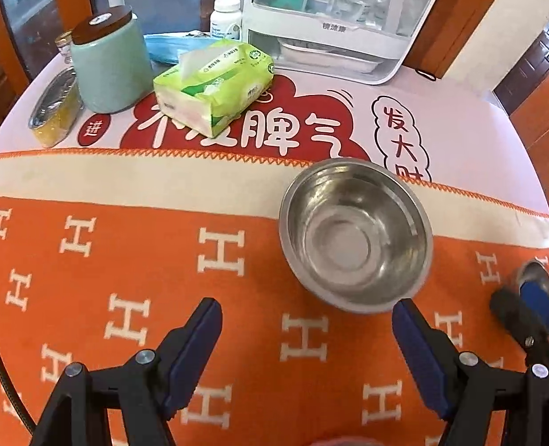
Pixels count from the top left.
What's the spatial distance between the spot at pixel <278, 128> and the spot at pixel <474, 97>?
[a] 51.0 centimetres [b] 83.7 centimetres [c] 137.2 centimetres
a
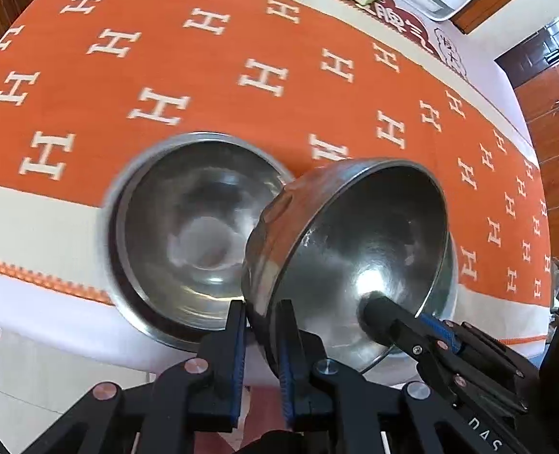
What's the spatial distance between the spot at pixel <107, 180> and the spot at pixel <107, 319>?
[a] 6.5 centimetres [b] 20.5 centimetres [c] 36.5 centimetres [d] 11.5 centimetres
d
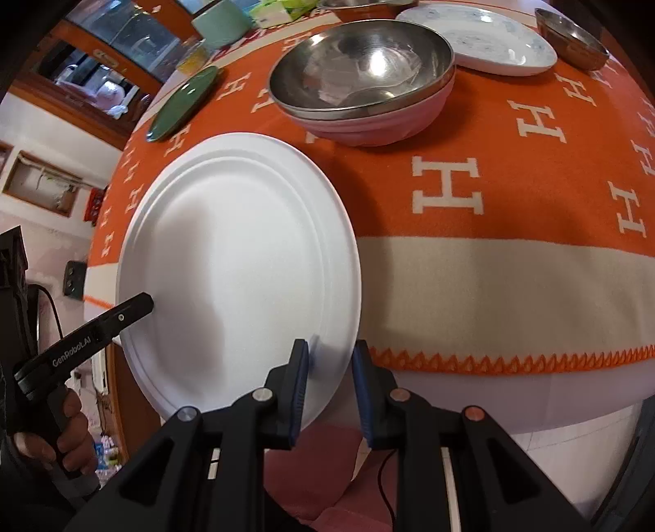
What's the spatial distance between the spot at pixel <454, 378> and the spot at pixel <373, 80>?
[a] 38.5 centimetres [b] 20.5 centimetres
b
